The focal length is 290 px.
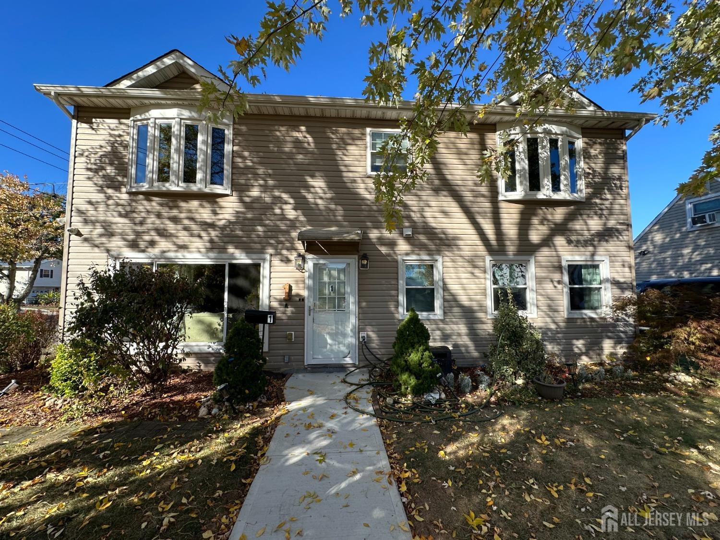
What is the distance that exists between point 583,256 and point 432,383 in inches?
203

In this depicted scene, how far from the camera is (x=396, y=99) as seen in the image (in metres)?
3.54

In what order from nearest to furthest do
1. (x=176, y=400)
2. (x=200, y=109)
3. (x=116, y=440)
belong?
(x=200, y=109), (x=116, y=440), (x=176, y=400)

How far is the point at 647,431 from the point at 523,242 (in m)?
3.99

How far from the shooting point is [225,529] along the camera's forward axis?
2.24 metres

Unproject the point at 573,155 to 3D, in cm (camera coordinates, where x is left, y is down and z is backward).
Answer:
(-513, -274, -690)

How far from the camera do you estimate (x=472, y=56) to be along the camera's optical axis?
339 centimetres

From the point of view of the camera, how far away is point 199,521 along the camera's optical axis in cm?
232

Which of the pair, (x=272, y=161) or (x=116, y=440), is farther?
(x=272, y=161)

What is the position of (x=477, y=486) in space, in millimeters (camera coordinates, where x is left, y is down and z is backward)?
(-1130, 2079, -2766)

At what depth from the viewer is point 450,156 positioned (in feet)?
21.6

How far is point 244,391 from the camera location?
4.33m

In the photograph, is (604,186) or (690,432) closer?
(690,432)

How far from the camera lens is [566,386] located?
207 inches

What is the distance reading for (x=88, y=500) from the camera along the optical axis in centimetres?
255

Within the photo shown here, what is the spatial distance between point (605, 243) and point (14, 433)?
11.1 meters

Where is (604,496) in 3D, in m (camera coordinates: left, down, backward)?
(-2.28, 2.11, -2.68)

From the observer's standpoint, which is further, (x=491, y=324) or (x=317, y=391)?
(x=491, y=324)

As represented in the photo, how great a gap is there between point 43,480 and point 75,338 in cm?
209

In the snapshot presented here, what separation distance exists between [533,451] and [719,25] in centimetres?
670

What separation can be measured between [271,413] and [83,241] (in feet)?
17.6

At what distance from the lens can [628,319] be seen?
22.0ft

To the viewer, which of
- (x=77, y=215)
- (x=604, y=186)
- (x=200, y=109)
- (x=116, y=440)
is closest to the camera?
(x=200, y=109)
